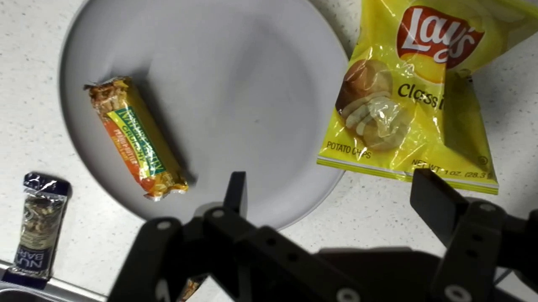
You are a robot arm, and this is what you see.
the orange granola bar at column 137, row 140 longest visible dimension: 11.7 cm.
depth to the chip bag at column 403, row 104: 21.8 cm.
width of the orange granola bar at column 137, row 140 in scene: 4.2 cm.
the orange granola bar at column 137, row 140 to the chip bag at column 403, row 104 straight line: 22.1 cm.
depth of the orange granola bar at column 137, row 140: 27.1 cm.
